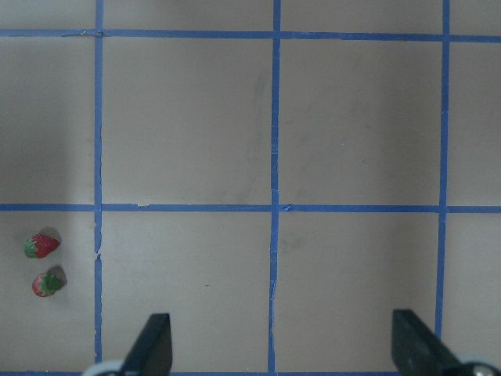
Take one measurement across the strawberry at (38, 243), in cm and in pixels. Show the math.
Physical size ≈ 3.1 cm
Edges: (33, 236), (47, 255)
Size in pixels = √((47 − 33)² + (255 − 236)²) = 24 px
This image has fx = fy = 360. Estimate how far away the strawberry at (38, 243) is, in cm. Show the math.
Distance = focal length × physical size ÷ size in pixels = 360 × 3.1 ÷ 24 = 46.5 cm
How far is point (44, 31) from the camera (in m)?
0.486
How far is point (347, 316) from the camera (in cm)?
51.3
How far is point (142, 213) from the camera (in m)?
0.500
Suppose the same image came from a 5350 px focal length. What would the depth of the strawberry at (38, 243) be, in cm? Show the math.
Distance = focal length × physical size ÷ size in pixels = 5350 × 3.1 ÷ 24 = 691.0 cm
